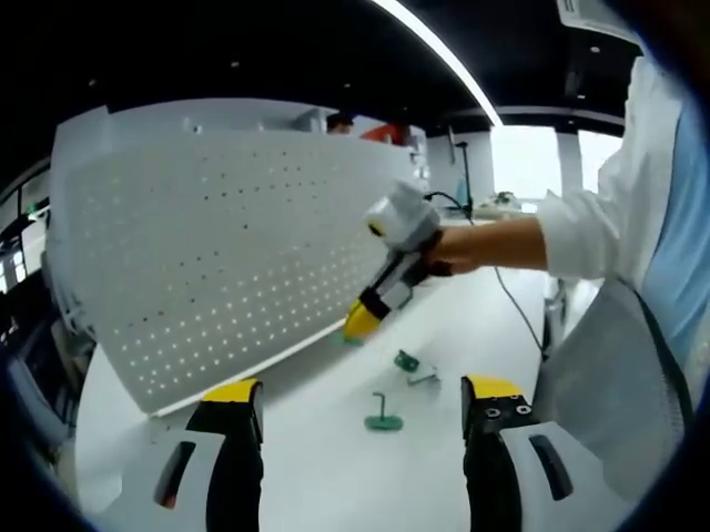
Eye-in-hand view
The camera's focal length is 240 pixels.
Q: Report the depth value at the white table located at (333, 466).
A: approx. 18.7 cm
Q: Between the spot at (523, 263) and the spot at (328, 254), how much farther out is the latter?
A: approx. 19.0 cm
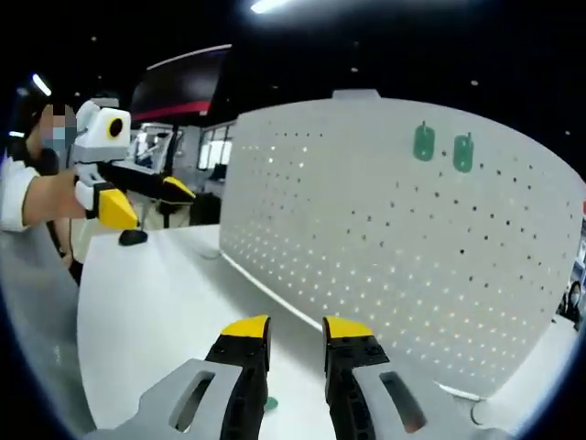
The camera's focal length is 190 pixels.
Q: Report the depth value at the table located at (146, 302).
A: approx. 24.2 cm
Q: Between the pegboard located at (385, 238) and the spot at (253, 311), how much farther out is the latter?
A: approx. 9.0 cm
